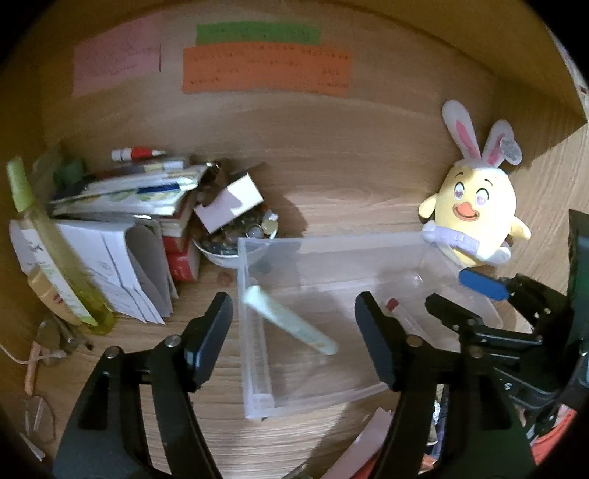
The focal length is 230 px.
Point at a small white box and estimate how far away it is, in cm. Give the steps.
Pixel: (230, 203)
Opposite edges: (201, 222), (256, 186)
Size in pixels = √((256 − 201)² + (222 − 186)²) = 66 px
Real size ≈ 7.2 cm
Depth = focal length × real size / size in pixels = 230 × 7.2 / 66 = 25.1 cm
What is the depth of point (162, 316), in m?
0.208
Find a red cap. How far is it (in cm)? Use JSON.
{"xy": [392, 304], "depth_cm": 24.4}
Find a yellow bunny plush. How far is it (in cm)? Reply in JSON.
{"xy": [475, 214], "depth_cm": 25.9}
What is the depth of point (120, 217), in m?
0.149
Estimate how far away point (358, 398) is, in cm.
11.6
